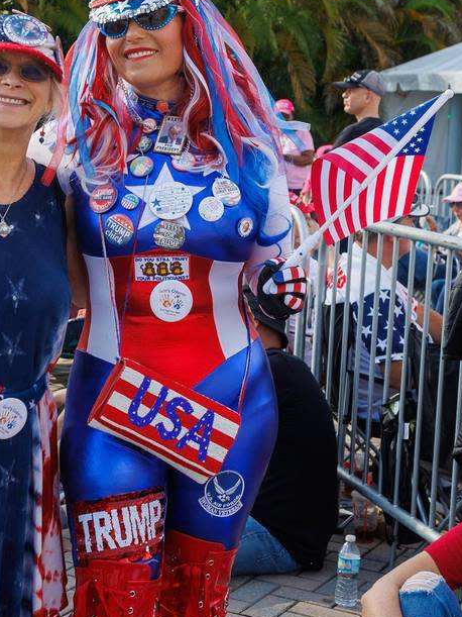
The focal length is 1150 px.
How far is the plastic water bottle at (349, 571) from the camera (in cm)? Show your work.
Edge pixels: (350, 534), (345, 608)
True size ≈ 28.2 cm
Size in pixels = √((350 - 345)² + (608 - 534)²) = 74 px
Depth = focal length × true size / size in pixels = 1150 × 28.2 / 74 = 438.2 cm
